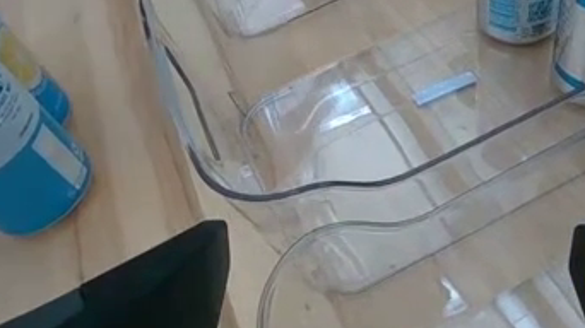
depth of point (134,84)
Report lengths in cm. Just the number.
40.2
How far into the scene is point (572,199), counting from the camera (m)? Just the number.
0.261
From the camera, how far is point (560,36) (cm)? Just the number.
27.2
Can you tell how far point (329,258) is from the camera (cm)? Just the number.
28.0
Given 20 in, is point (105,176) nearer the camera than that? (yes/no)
yes
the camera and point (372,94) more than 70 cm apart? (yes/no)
no
